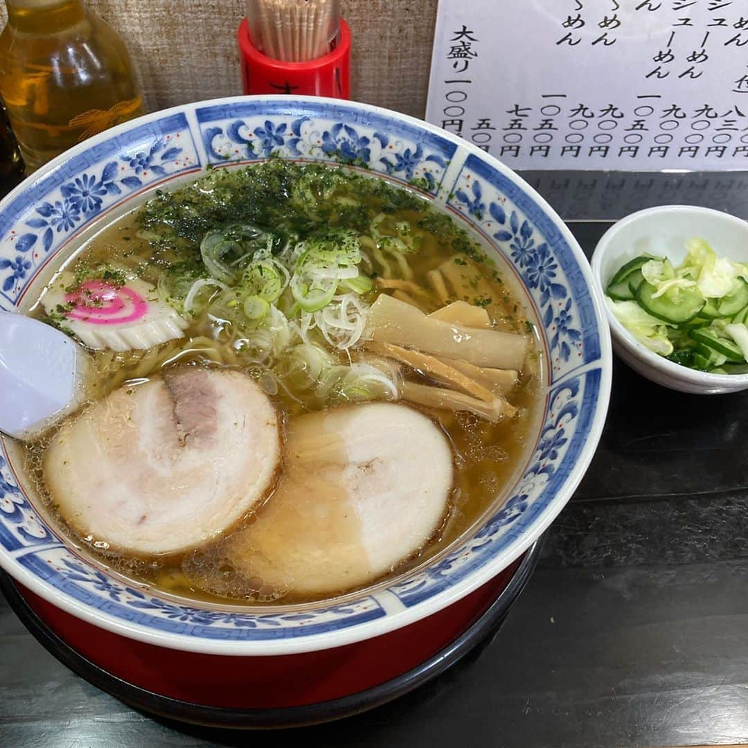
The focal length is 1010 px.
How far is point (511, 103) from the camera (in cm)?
42.9
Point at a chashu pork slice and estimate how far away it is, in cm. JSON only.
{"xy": [165, 460], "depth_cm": 35.5}
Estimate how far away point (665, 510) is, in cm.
38.2
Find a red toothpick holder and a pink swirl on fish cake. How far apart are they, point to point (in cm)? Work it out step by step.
Red toothpick holder: pixel (297, 73), depth ≈ 39.5 cm
Pink swirl on fish cake: pixel (105, 304), depth ≈ 38.3 cm
Difference across the image ≈ 11.6 cm
Depth difference = 39.5 − 38.3 = 1.2 cm
Distance = √(difference across the image² + depth difference²) = √(11.6² + 1.2²) = 11.7 cm
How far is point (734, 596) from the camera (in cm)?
36.3
